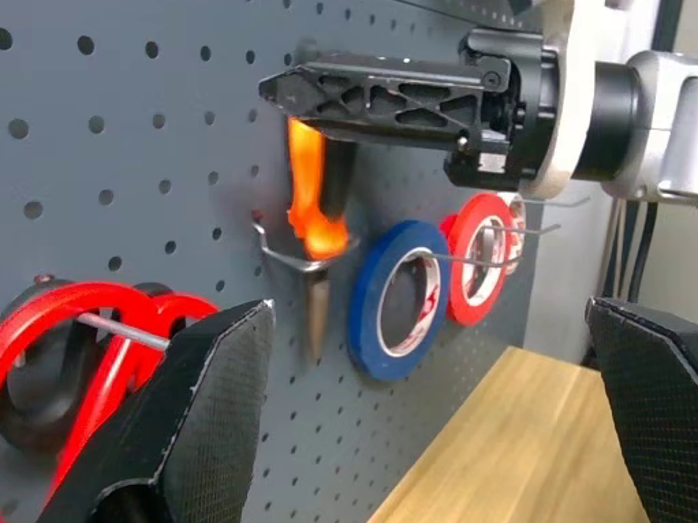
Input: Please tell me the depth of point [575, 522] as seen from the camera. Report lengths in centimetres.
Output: 42.0 cm
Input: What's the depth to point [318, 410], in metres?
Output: 0.328 m
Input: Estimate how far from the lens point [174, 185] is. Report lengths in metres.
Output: 0.209 m
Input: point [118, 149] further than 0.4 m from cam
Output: No
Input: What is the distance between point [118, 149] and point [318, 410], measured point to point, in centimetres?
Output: 20.1 cm
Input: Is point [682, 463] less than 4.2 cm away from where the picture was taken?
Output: No
